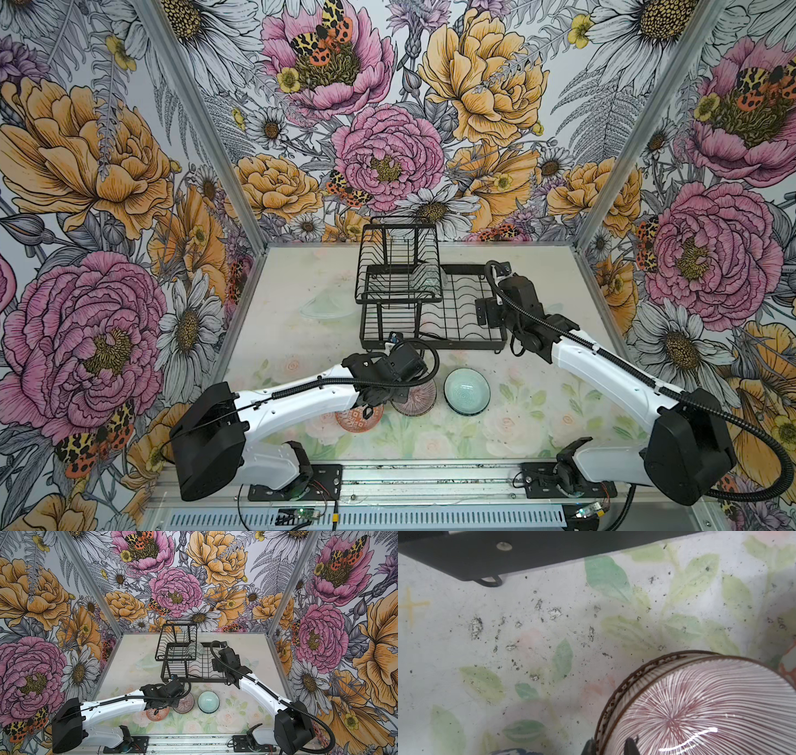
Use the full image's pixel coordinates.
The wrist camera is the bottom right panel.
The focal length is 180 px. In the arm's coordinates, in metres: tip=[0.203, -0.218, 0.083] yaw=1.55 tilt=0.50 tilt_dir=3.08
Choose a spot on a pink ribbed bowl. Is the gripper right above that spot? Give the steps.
Pink ribbed bowl: pixel (710, 738)
Spot straight below the gripper: (609, 747)
Gap right in the picture: about 0.067 m
Gap up in the picture: about -0.006 m (as if seen from straight overhead; perspective puts the point's pixel above the landing spot)
Picture right, in the arm's axes = (cos(yaw), sin(yaw)) = (cos(1.55), sin(1.55)) = (0.021, 1.000)
Picture up, in the arm's axes = (-sin(yaw), cos(yaw)) = (-1.000, 0.021)
Move = gap right * picture right + gap up * picture up = 0.067 * (0.021, 1.000) + (-0.006) * (-1.000, 0.021) = (0.007, 0.067) m
Target = tip + move = (0.203, -0.218) + (0.007, 0.067) = (0.210, -0.151) m
Length of the move = sqrt(0.007^2 + 0.067^2) = 0.067 m
Lined up (within 0.02 m)? 0.067 >= 0.02, so no
